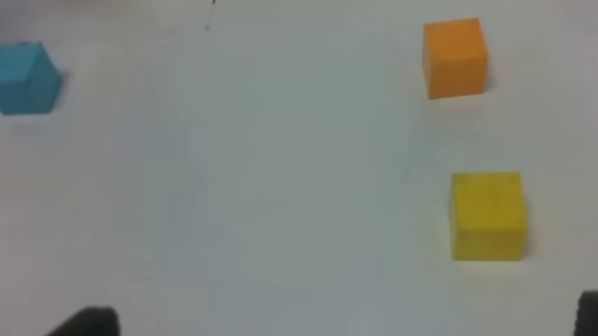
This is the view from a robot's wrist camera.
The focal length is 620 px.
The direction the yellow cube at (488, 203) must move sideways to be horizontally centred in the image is left.
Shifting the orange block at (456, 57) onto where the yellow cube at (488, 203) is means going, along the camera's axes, 0 centimeters right, 9 centimeters down and 7 centimeters back.
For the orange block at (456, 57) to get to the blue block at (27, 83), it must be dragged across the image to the left.
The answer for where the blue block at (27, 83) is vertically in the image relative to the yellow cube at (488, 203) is up.
